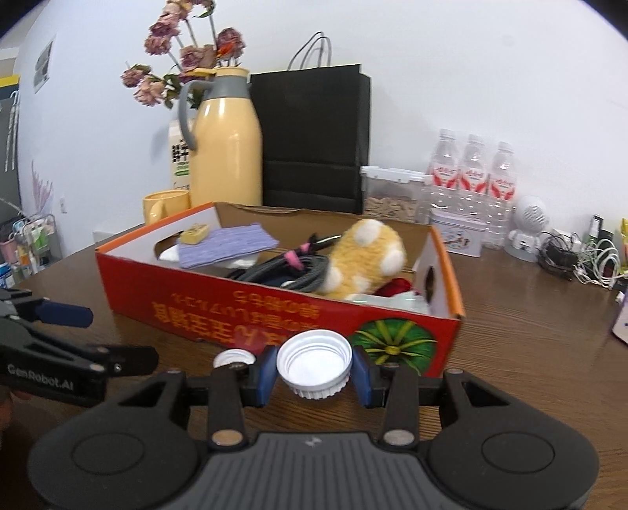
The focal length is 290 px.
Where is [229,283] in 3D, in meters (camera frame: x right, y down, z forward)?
(-0.056, 0.000, 0.190)

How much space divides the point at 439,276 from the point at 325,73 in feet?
1.470

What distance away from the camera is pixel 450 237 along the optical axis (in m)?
0.468

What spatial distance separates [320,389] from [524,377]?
0.202 m

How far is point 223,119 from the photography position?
42.0 cm

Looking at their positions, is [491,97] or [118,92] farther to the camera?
[118,92]

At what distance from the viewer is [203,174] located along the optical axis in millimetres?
456

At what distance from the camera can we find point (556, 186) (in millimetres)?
446

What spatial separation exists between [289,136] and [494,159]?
1.392 ft

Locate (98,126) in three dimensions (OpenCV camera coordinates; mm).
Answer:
(-894, -650, 831)

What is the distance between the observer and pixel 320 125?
0.493 metres

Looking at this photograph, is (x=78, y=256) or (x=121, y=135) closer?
(x=78, y=256)

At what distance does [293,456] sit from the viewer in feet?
0.165

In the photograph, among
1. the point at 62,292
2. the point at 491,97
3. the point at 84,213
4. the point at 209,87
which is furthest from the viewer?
the point at 84,213

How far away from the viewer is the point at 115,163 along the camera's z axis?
86.7 centimetres

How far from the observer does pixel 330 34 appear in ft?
1.590

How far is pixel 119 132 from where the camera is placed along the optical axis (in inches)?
31.58

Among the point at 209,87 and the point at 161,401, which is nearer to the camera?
the point at 161,401

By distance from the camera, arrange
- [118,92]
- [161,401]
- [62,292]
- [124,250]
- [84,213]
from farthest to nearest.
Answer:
[84,213] → [118,92] → [62,292] → [124,250] → [161,401]

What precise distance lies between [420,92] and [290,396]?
0.611 m

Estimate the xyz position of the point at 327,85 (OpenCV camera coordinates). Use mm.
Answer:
(25, -369, 453)

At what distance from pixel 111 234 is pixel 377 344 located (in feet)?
4.189

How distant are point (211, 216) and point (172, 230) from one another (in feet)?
0.281
